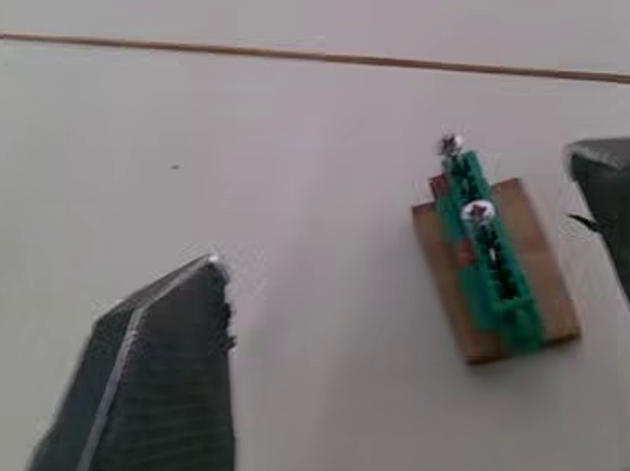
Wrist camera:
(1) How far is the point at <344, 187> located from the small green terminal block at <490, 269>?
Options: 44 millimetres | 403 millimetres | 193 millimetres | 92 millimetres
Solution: 44 millimetres
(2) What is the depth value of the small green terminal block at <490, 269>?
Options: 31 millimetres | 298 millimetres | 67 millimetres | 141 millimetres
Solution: 141 millimetres
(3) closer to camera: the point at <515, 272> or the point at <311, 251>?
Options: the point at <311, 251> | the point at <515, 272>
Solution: the point at <515, 272>
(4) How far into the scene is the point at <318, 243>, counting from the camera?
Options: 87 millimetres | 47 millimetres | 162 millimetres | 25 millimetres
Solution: 162 millimetres
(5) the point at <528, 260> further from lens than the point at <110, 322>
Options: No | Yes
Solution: Yes
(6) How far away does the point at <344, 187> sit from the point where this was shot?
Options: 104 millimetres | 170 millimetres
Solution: 170 millimetres
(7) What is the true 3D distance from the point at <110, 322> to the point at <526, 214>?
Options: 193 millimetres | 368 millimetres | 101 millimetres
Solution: 101 millimetres
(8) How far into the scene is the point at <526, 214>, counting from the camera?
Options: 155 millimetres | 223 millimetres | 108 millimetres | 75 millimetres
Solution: 155 millimetres
